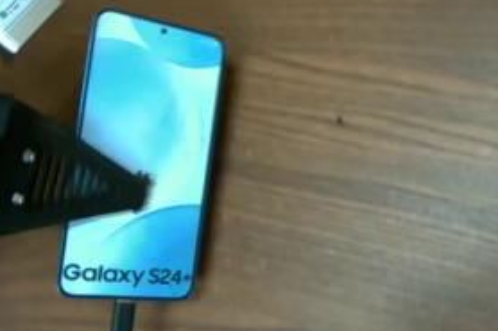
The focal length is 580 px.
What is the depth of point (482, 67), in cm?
33.6
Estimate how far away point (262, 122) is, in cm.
36.6
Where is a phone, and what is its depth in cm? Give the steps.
Position in the image: (153, 77)
Endpoints: (125, 298), (161, 23)
Size in pixels = sqrt((161 - 125)**2 + (298 - 23)**2) = 277 px
Physical size ~ 16.0 cm
Distance from the camera = focal length * physical size / size in pixels = 580 * 16.0 / 277 = 33.5 cm
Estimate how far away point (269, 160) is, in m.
0.362
